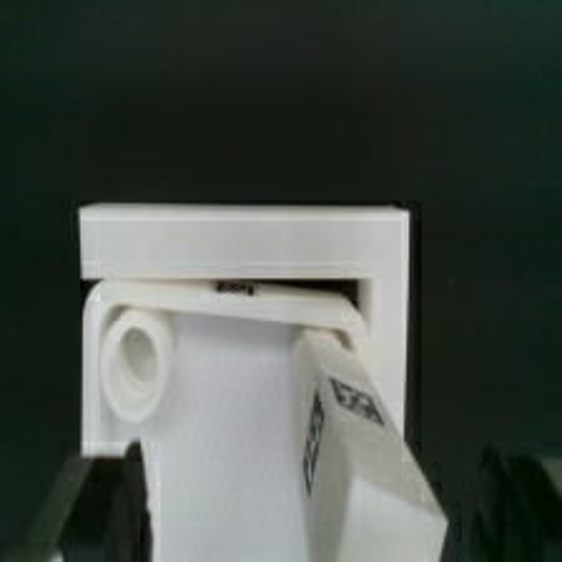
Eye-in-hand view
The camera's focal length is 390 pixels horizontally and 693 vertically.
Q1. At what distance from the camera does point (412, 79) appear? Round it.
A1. 23 cm

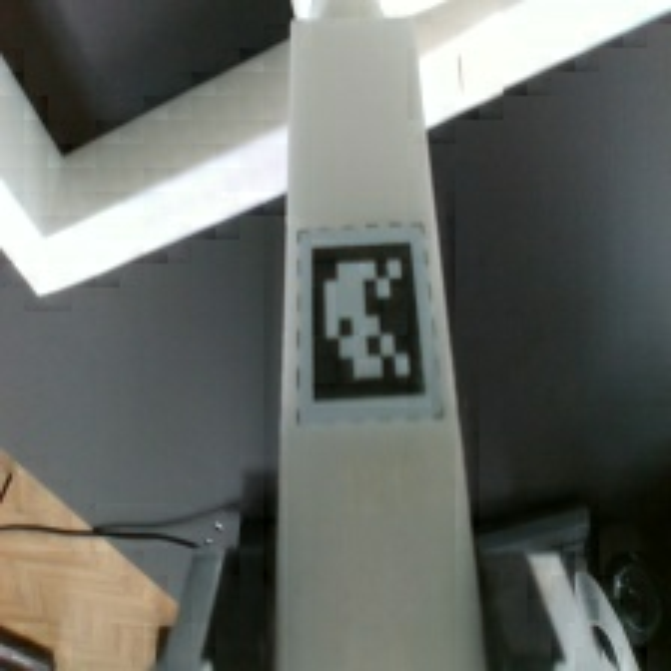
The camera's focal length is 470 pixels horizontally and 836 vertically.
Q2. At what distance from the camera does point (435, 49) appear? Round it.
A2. 18 cm

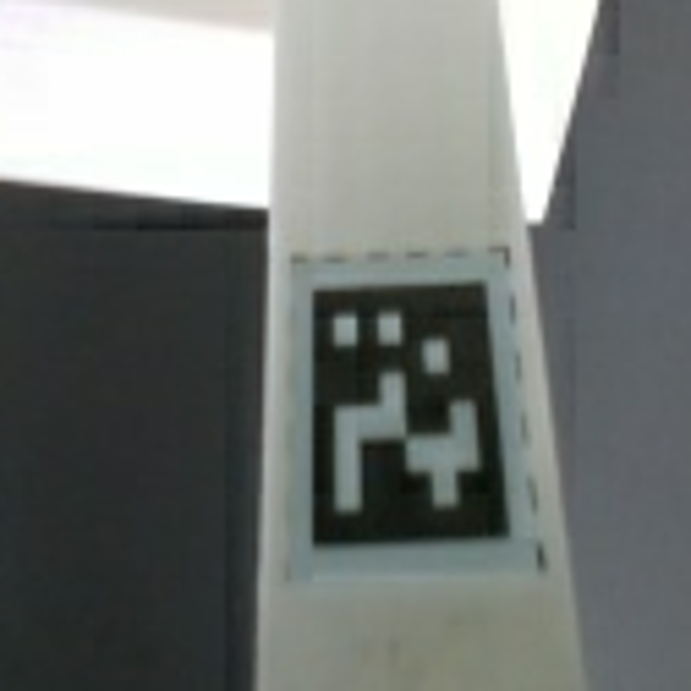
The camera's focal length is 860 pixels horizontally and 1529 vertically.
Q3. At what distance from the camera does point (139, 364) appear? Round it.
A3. 25 cm

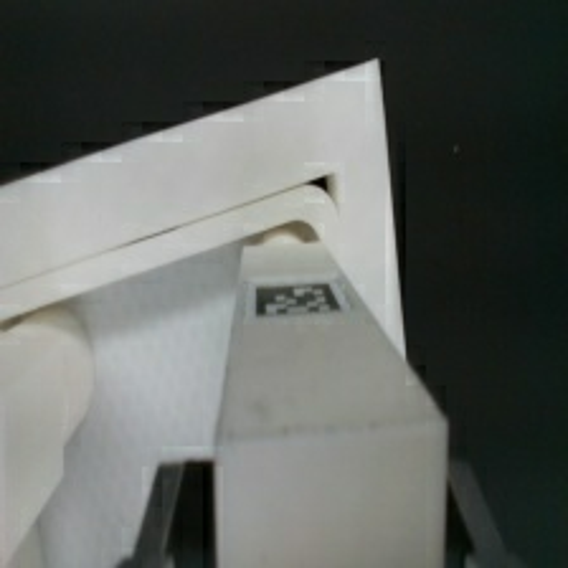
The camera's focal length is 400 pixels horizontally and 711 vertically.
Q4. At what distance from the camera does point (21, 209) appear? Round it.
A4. 15 cm

